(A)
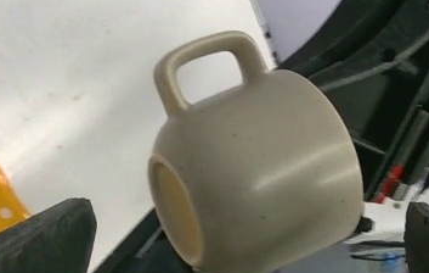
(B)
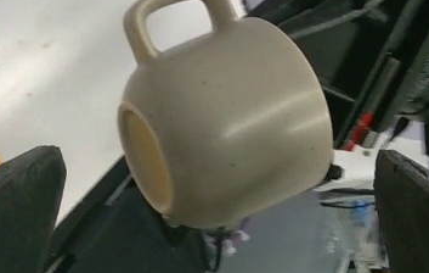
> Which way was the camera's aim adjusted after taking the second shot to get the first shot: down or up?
up
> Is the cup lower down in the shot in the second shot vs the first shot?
no
